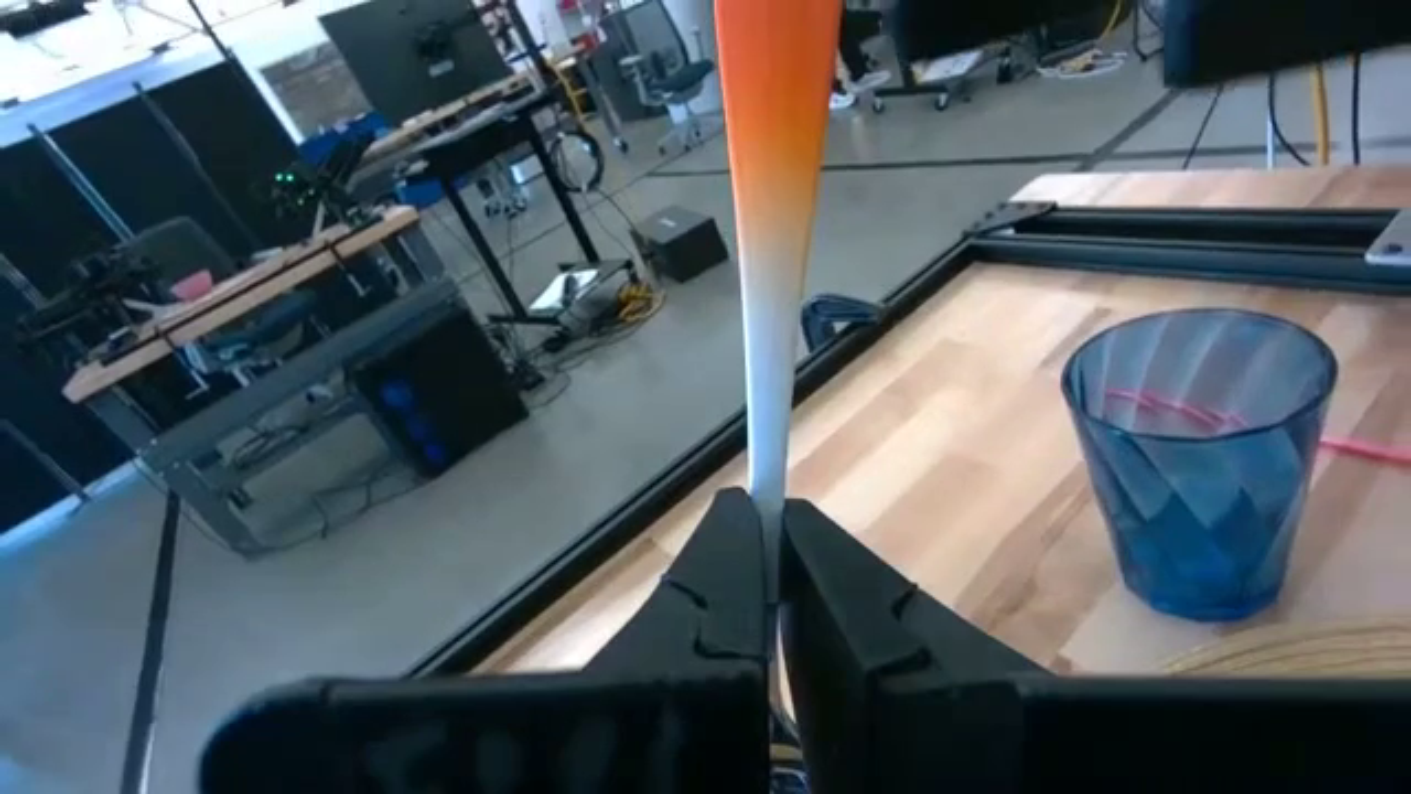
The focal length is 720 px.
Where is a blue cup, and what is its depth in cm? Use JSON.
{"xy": [1202, 451], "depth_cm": 25.3}
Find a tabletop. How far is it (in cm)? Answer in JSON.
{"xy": [971, 444], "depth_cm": 45.9}
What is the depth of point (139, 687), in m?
2.26
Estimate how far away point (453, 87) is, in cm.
273.6
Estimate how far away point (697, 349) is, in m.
2.84
